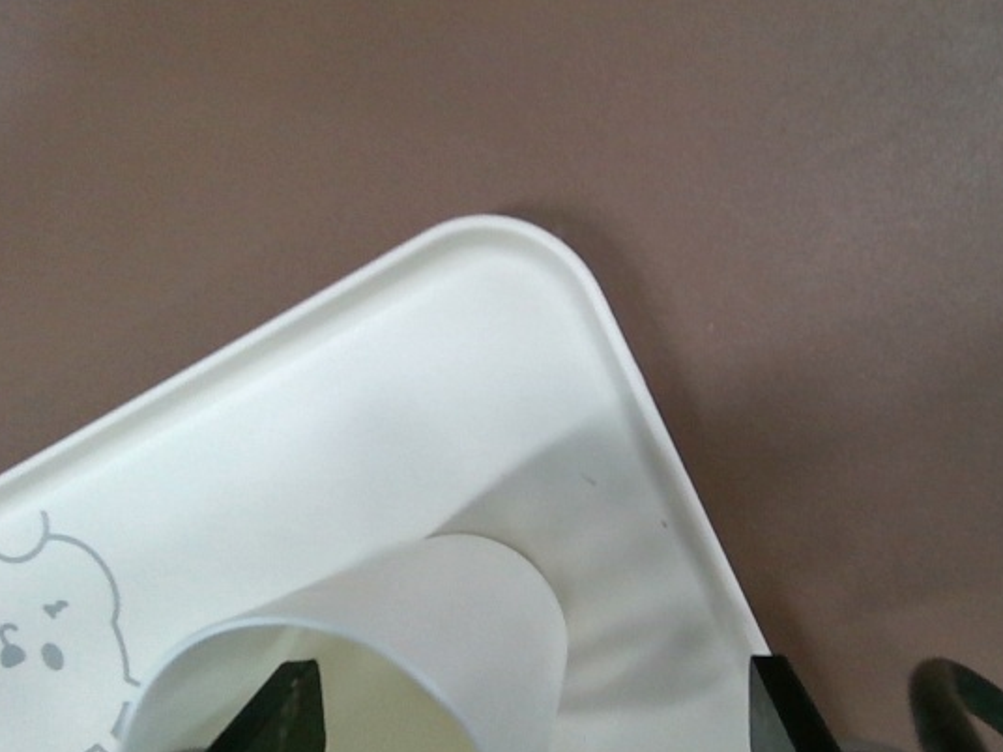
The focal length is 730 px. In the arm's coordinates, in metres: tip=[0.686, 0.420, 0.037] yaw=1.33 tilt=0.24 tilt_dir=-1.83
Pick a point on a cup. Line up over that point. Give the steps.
Cup: pixel (446, 627)
Where the gripper would land: (535, 668)
Gap right in the image ≈ -0.012 m
Gap up in the image ≈ 0.017 m
Image right, in the arm's axes = (cos(yaw), sin(yaw)) = (cos(1.33), sin(1.33)) = (0.238, 0.971)
Image up, in the arm's axes = (-sin(yaw), cos(yaw)) = (-0.971, 0.238)
Move = gap right × image right + gap up × image up = -0.012 × (0.238, 0.971) + 0.017 × (-0.971, 0.238) = (-0.019, -0.008) m
Target = tip + move = (0.686, 0.420) + (-0.019, -0.008) = (0.667, 0.412) m
Distance to move = √((-0.019)² + (-0.008)²) = 0.021 m
Lined up already (within 0.02 m)? 0.021 ≥ 0.02, so no
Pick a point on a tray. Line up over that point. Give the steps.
Tray: pixel (410, 384)
Where the gripper would land: (535, 668)
Gap right in the image ≈ -0.045 m
Gap up in the image ≈ 0.061 m
Image right, in the arm's axes = (cos(yaw), sin(yaw)) = (cos(1.33), sin(1.33)) = (0.238, 0.971)
Image up, in the arm's axes = (-sin(yaw), cos(yaw)) = (-0.971, 0.238)
Move = gap right × image right + gap up × image up = -0.045 × (0.238, 0.971) + 0.061 × (-0.971, 0.238) = (-0.070, -0.029) m
Target = tip + move = (0.686, 0.420) + (-0.070, -0.029) = (0.616, 0.391) m
Distance to move = √((-0.070)² + (-0.029)²) = 0.076 m
Lined up already (within 0.02 m)? 0.076 ≥ 0.02, so no
